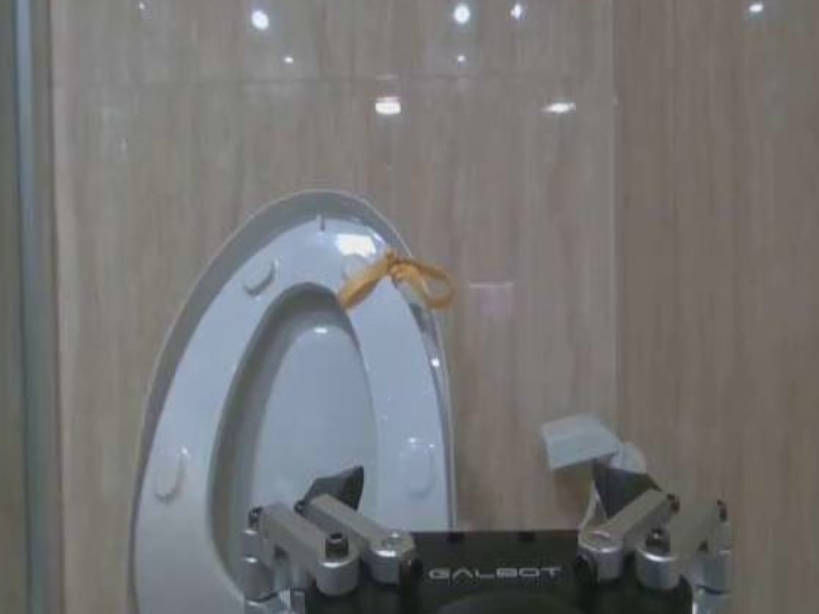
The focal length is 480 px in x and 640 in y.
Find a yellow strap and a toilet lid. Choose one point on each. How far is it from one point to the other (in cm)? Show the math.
Yellow strap: at (410, 271), depth: about 60.9 cm
Toilet lid: at (283, 389), depth: about 64.3 cm
Difference across the image: about 21.1 cm
Depth difference = 64.3 - 60.9 = 3.4 cm
Total distance = sqrt(difference across the image^2 + depth difference^2) = sqrt(21.1^2 + 3.4^2) = 21.4 cm
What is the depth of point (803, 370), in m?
0.394
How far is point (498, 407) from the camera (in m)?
0.906
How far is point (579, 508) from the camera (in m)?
0.895
